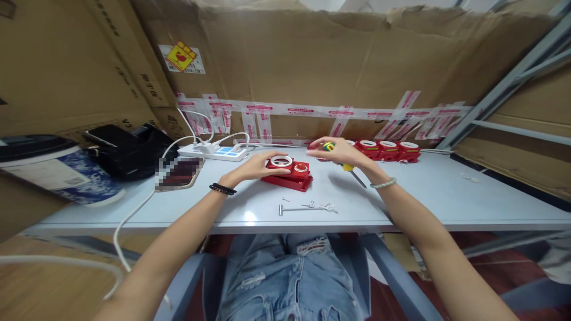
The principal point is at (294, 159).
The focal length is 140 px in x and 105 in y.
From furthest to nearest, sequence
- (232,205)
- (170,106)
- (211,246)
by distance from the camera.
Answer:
1. (211,246)
2. (170,106)
3. (232,205)

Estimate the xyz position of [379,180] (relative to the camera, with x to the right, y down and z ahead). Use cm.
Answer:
(17.5, 5.6, 28.9)

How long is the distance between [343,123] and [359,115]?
0.06 m

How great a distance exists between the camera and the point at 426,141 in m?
0.60

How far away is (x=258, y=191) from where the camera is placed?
347 millimetres

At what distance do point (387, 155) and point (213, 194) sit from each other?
1.794ft

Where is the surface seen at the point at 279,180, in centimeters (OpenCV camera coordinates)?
(-3.7, 7.0, 35.4)

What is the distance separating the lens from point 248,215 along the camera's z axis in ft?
0.93

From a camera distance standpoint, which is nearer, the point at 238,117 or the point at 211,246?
the point at 238,117

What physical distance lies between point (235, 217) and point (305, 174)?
0.19 meters

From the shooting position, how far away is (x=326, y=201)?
0.32 m

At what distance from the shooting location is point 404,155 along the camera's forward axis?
0.49m

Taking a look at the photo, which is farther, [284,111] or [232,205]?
[284,111]

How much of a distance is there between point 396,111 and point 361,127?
4.69 inches

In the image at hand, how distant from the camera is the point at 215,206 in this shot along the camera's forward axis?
0.25 metres

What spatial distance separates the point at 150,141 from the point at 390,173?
76.5 cm

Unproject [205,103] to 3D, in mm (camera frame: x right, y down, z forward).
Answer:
(-286, -239, 457)

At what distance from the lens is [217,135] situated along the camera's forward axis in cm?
54.0

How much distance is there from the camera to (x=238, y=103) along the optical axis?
1.453 ft

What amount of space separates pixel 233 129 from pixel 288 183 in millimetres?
351

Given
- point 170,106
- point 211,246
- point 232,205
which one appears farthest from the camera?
point 211,246

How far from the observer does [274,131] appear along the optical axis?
52.8 centimetres
